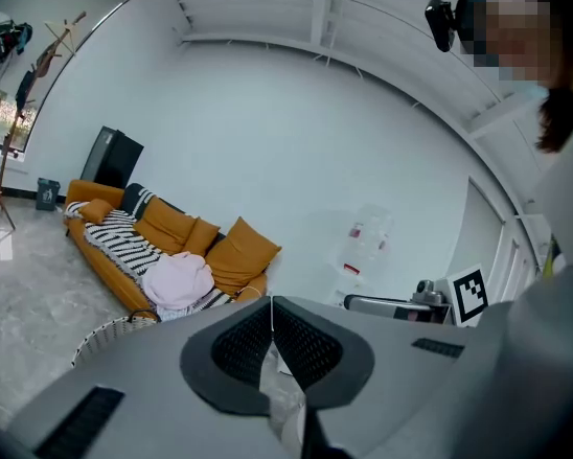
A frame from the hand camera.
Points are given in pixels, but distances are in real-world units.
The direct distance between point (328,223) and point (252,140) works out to 94 centimetres.
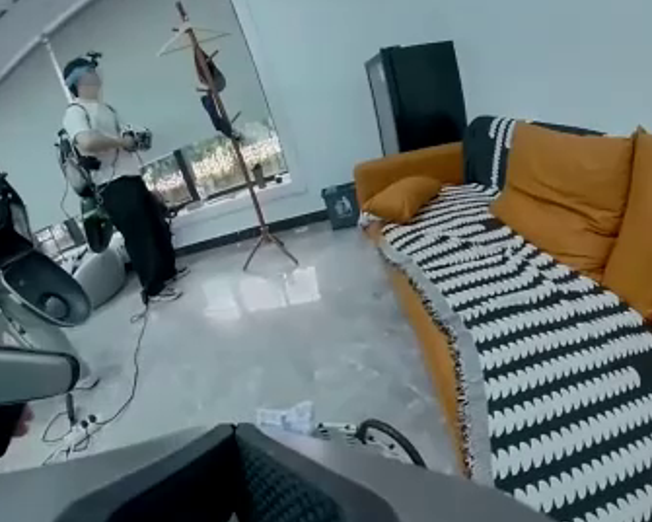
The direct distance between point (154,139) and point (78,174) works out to 100 centimetres.
